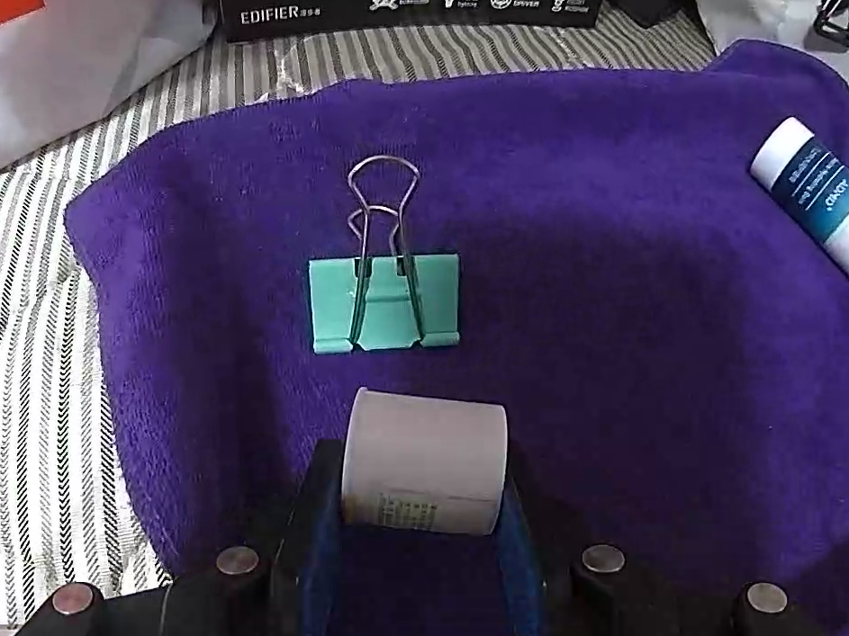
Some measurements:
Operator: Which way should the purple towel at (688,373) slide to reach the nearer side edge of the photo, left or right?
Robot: right
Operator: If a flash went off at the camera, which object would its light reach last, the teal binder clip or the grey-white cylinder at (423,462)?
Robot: the teal binder clip
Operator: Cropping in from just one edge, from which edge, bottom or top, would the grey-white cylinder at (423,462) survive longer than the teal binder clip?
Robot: top
